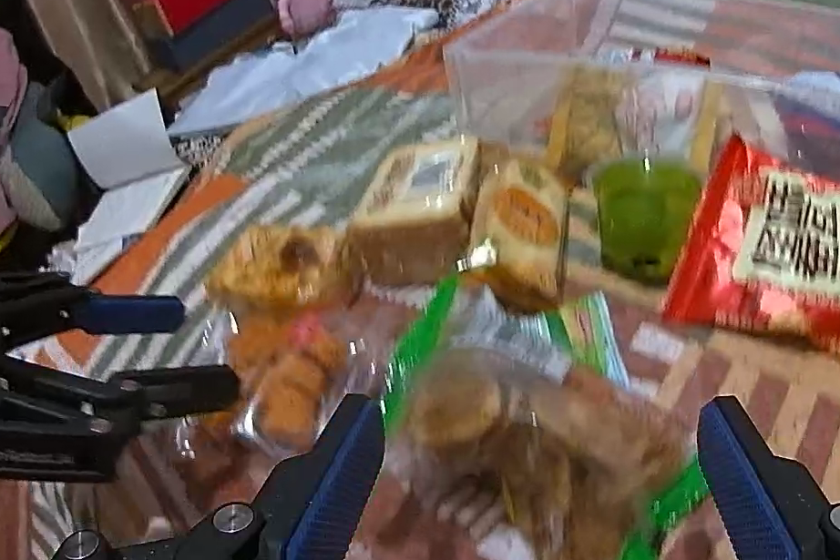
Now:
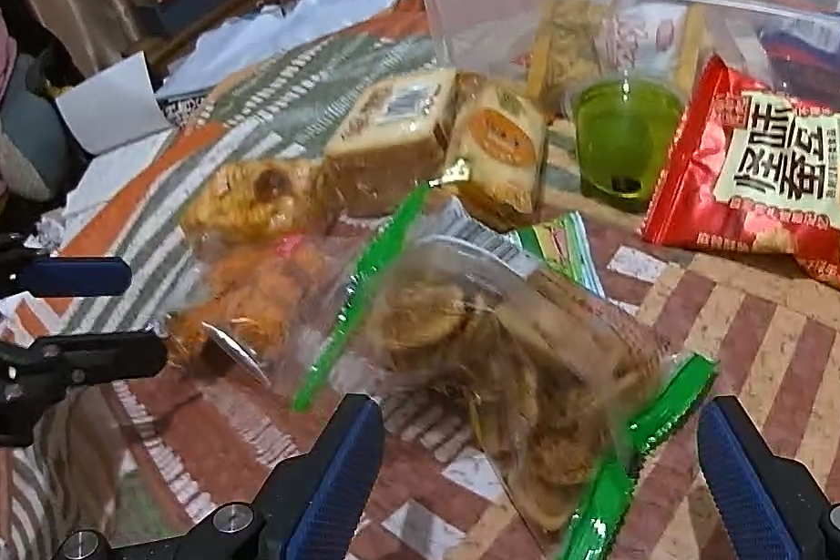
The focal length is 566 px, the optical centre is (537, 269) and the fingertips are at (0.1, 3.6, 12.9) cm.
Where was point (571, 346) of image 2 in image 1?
[601, 440]
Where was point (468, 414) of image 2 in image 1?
[501, 494]
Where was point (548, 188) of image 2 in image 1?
[570, 262]
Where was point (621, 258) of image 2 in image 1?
[642, 337]
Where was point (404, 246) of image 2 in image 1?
[440, 342]
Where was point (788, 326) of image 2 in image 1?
[800, 404]
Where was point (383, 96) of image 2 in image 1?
[405, 165]
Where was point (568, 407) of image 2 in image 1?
[598, 495]
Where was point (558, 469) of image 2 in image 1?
[589, 553]
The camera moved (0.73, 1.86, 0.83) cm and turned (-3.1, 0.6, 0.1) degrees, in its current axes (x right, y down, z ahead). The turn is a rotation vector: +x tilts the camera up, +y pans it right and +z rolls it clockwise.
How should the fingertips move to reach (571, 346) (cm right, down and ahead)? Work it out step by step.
In image 1: (601, 440)
Lens distortion: too large to triangulate
Estimated depth ≈ 13.9 cm
Right of the camera = (x - centre x) × depth / focal length = (571 - 537) × 13.9 / 566 = 0.8 cm
Down from the camera = (y - centre y) × depth / focal length = (346 - 269) × 13.9 / 566 = 1.9 cm
From the fingertips = (right, down, depth) - fingertips = (0.8, 1.9, 13.9) - (0.1, 3.6, 12.9) = (0.7, -1.7, 1.0) cm
Is that point where the fingertips would close? maybe
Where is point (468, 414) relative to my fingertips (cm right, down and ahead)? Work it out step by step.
In image 1: (501, 494)
Lens distortion: too large to triangulate
Estimated depth ≈ 16.6 cm
Right of the camera ≈ -2.1 cm
Down from the camera ≈ 4.4 cm
From the fingertips = (right, down, depth) - fingertips = (-2.1, 4.4, 16.6) - (0.1, 3.6, 12.9) = (-2.2, 0.8, 3.7) cm
Is that point where the fingertips would close? no
